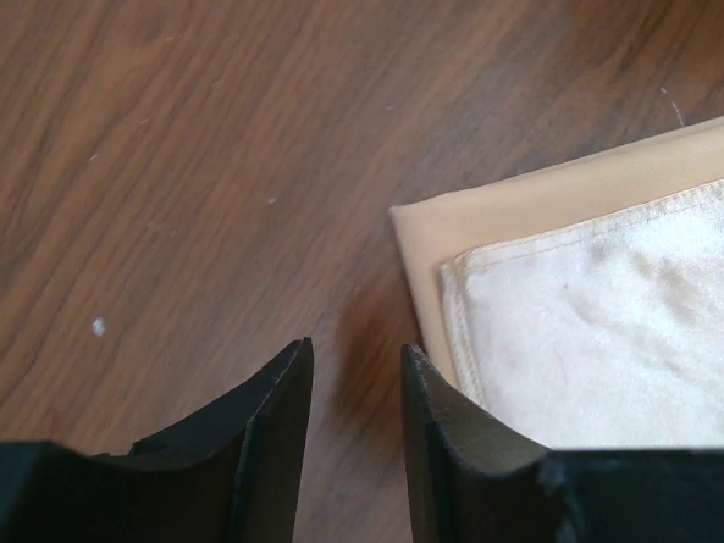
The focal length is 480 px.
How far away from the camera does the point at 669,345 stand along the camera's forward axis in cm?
17.0

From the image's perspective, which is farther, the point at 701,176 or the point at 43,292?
the point at 43,292

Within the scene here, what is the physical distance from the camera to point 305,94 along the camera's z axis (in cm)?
18.8

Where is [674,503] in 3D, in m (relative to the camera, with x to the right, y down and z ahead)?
(0.021, 0.016, 0.031)

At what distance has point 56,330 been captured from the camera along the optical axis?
19.9cm

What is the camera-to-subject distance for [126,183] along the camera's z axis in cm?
19.6

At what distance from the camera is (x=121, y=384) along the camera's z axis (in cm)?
19.6

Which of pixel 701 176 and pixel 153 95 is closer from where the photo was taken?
pixel 701 176

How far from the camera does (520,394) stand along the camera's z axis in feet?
0.58

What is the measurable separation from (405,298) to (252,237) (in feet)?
0.21

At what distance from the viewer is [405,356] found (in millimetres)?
130

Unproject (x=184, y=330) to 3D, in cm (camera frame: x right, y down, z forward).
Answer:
(-7.1, 2.4, 19.3)

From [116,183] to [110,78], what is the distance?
0.04m

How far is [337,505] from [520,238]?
0.413ft

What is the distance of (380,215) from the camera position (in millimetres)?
185

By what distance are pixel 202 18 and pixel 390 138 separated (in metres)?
0.09

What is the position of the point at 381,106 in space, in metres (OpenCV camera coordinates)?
(0.008, -0.064, 0.185)

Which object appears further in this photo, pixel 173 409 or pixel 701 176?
pixel 173 409

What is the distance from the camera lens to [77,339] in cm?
19.8

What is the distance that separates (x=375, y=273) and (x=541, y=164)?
0.248 ft

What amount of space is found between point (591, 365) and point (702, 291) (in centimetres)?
4.9
